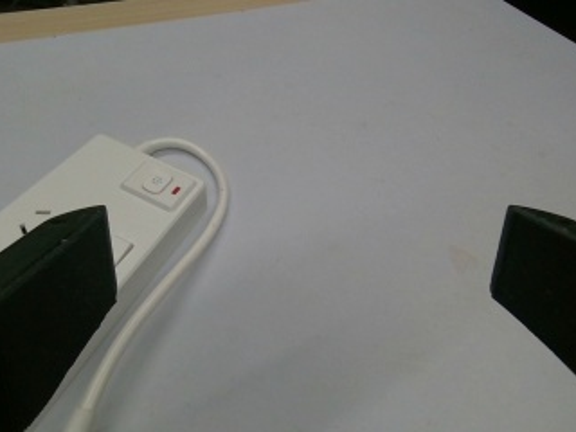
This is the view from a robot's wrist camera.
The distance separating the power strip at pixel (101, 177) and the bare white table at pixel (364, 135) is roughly 21.3 cm.
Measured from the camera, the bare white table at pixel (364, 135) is 34.0 cm away.
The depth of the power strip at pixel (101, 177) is 23.7 cm.
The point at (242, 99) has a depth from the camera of 34.4 cm.
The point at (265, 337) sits 21.9 cm from the camera.
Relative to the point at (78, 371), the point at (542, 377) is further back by 4.1 cm.
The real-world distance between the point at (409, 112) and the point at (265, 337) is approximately 26.0 cm.
